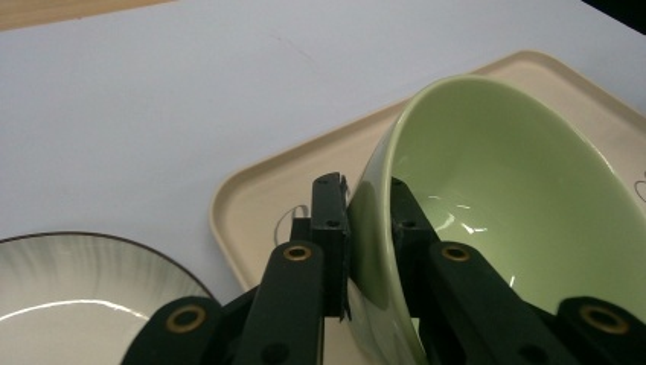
<question>What's the depth of pixel (357,79) in this frame?
[A] 126.6 centimeters
[B] 61.7 centimeters
[C] 14.6 centimeters
[D] 30.0 centimeters</question>
<answer>D</answer>
<question>Pixel (584,279) is less than 5 centimeters from camera, true?
[A] No
[B] Yes</question>
<answer>A</answer>
<question>What depth does the camera see the bowl at (524,221) at?
[A] 124.0 centimeters
[B] 28.2 centimeters
[C] 13.4 centimeters
[D] 59.1 centimeters</question>
<answer>C</answer>
<question>I want to know how far pixel (267,174) is from the camera.
[A] 48.8 centimeters
[B] 22.3 centimeters
[C] 33.0 centimeters</question>
<answer>B</answer>
<question>Which is closer to where the photo was taken from, pixel (366,227) or pixel (99,92)?
[A] pixel (366,227)
[B] pixel (99,92)</question>
<answer>A</answer>
<question>Quick one: depth of pixel (105,85)?
[A] 49.6 centimeters
[B] 25.5 centimeters</question>
<answer>B</answer>
<question>What's the depth to pixel (258,172)?
[A] 10.1 centimeters
[B] 2.1 centimeters
[C] 21.9 centimeters
[D] 4.6 centimeters</question>
<answer>C</answer>
